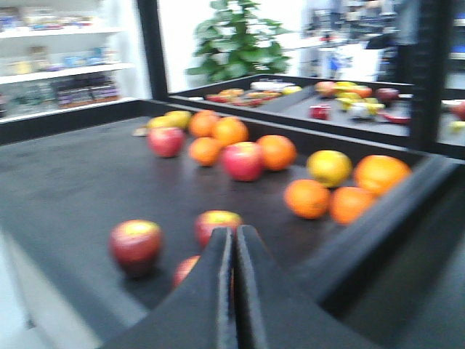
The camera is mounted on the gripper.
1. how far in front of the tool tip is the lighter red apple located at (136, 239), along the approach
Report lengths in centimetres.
Roughly 33.7 centimetres.
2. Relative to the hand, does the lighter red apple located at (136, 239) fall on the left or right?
The answer is left.
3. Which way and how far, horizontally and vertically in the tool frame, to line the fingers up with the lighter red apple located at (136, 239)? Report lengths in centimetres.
You'd move 13.0 centimetres left and 21.2 centimetres down.
